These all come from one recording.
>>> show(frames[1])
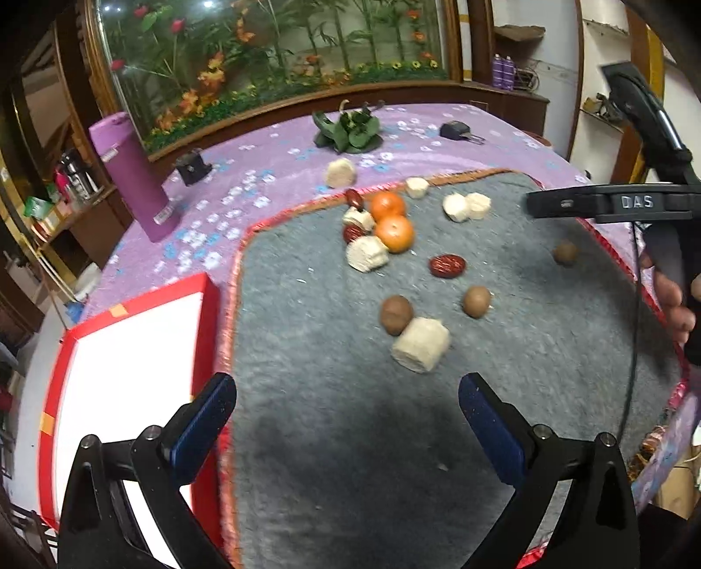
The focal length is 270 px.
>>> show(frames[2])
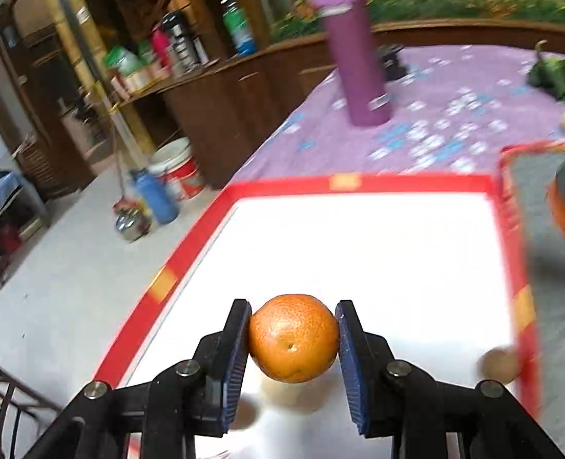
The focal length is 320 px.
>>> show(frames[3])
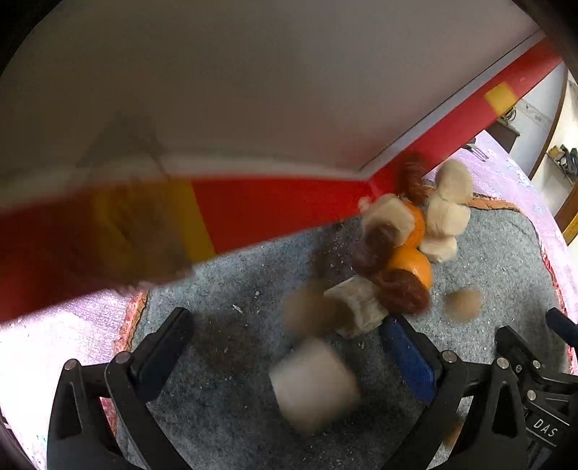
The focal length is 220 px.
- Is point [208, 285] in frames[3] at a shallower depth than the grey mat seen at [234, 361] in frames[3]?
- No
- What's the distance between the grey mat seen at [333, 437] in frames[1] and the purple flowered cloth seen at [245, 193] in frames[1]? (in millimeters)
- About 362mm.
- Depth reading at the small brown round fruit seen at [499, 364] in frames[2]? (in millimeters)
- Close to 123mm.
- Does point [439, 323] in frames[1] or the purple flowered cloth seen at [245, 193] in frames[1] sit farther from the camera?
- The purple flowered cloth seen at [245, 193] in frames[1], it's more distant.
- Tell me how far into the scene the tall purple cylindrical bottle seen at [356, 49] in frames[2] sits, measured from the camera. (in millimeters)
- Looks like 339mm.
